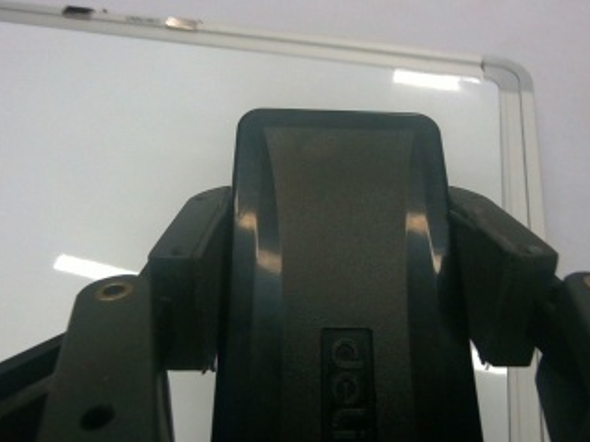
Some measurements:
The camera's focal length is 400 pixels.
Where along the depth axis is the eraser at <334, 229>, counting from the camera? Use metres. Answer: Around 0.084 m.
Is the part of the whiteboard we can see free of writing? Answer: Yes, it's blank.
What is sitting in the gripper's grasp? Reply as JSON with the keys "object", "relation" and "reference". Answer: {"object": "black plastic object with a deli logo", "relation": "in", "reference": "gripper jaws"}
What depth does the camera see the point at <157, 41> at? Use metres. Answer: Around 0.242 m.
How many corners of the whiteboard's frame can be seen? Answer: Just one.
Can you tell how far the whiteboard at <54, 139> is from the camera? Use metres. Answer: Around 0.210 m.
